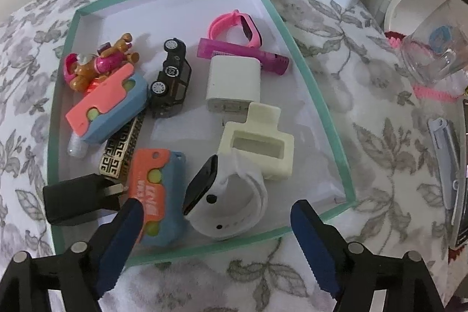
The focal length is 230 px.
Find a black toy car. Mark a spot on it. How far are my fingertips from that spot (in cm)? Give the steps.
Where the fingertips would meet: pixel (216, 201), depth ~ 12.9 cm
Black toy car: pixel (172, 79), depth ~ 17.2 cm
Forward = object depth - fingertip depth = 17.2 - 12.9 = 4.3 cm
Right of the fingertips ~ -3.4 cm
Down from the fingertips ~ -8.4 cm
Total distance = sqrt(forward**2 + right**2 + down**2) = sqrt(4.3**2 + (-3.4)**2 + (-8.4)**2) = 10.0 cm
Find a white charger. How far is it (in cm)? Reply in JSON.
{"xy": [235, 82], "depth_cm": 17.1}
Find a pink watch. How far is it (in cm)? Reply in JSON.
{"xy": [235, 21], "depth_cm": 22.0}
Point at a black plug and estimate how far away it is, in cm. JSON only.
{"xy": [78, 199], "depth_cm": 13.5}
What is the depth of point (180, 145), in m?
0.184
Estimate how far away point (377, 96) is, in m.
0.194
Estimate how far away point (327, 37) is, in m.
0.222
